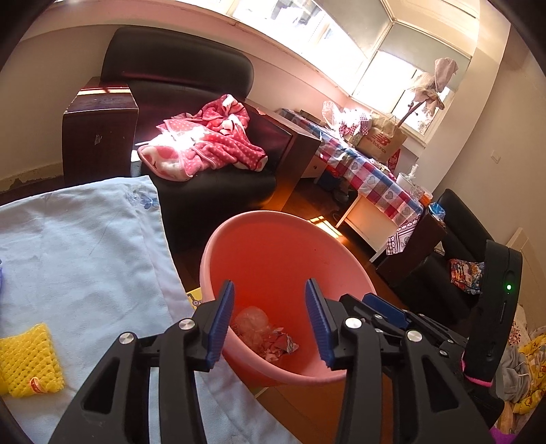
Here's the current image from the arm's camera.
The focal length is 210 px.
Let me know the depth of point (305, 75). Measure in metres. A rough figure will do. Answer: 1.31 metres.
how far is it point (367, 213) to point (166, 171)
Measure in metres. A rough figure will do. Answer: 1.27 metres.
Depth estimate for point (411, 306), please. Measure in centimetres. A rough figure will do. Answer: 110 centimetres.
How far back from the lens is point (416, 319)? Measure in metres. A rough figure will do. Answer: 0.15 metres.
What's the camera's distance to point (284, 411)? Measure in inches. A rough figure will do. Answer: 19 inches.
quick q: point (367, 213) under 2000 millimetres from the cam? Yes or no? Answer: Yes.
